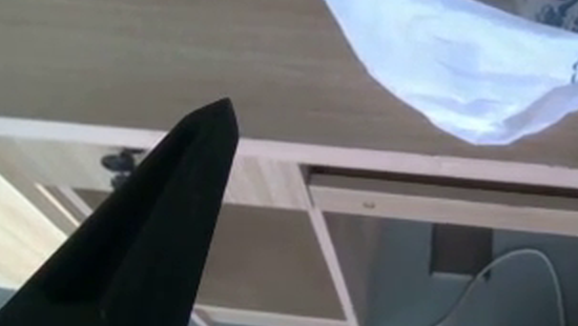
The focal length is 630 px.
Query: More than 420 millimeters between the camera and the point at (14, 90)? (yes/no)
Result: Yes
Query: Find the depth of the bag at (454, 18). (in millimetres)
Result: 408 millimeters
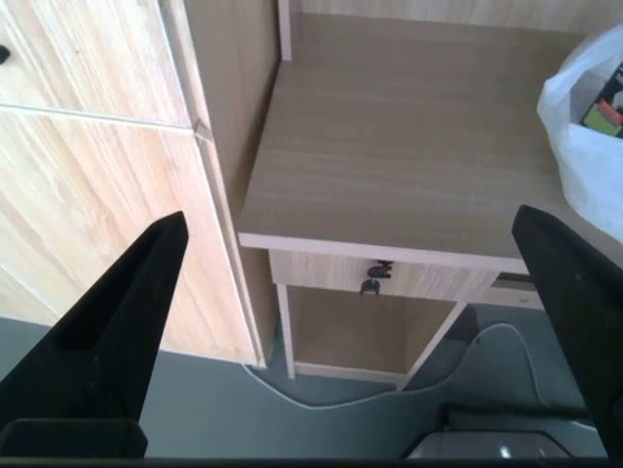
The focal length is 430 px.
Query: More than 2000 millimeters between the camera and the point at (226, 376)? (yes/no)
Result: No
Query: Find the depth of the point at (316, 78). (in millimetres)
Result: 654 millimeters
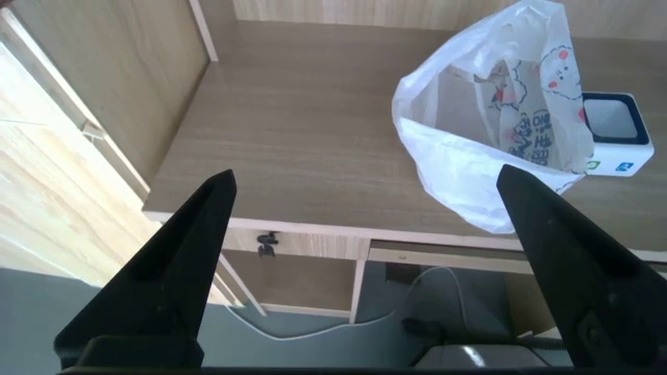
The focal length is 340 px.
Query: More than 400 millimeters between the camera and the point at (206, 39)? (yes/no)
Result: Yes
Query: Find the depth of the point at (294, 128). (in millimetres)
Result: 557 millimeters
